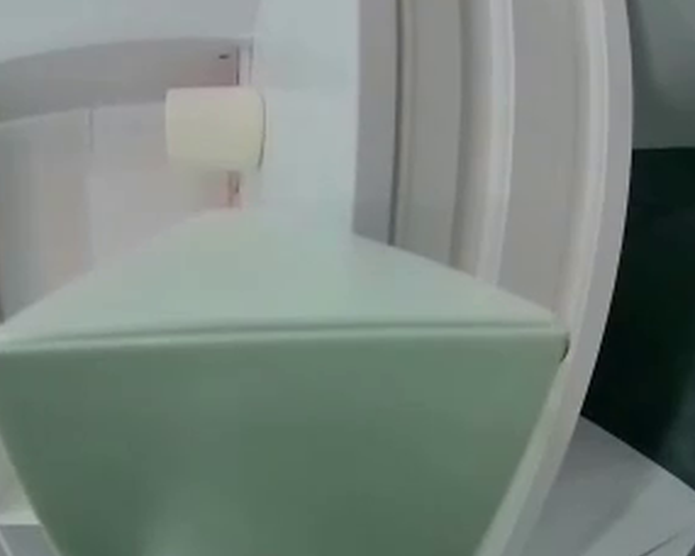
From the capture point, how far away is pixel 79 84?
48.1cm

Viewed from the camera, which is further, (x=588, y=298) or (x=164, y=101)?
(x=164, y=101)

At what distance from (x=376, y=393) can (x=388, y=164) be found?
0.377ft

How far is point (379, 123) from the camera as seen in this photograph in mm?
135

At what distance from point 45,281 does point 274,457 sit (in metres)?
0.78

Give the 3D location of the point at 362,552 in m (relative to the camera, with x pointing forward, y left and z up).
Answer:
(0.040, -0.003, -0.035)

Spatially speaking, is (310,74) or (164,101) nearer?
(310,74)

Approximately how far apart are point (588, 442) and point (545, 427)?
0.63 m

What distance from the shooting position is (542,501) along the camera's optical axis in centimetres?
20.4

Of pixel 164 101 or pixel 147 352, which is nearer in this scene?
pixel 147 352

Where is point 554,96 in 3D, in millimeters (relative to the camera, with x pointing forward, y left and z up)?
(166, -94, 87)

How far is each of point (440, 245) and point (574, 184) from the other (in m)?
0.09

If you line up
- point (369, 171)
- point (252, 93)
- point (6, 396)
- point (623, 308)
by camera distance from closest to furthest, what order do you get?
point (6, 396)
point (369, 171)
point (252, 93)
point (623, 308)

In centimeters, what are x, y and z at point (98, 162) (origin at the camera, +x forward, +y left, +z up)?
(59.7, 42.8, 23.4)

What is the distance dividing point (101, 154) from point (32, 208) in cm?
16.2

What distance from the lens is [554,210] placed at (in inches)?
6.83

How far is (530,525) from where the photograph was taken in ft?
0.68

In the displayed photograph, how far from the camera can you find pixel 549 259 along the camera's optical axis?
17.6cm

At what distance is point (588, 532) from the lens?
40.1 cm

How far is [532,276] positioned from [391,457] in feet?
0.52

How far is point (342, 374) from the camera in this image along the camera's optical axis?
1.34 inches

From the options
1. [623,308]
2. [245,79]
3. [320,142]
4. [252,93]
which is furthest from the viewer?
[623,308]

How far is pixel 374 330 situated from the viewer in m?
0.03
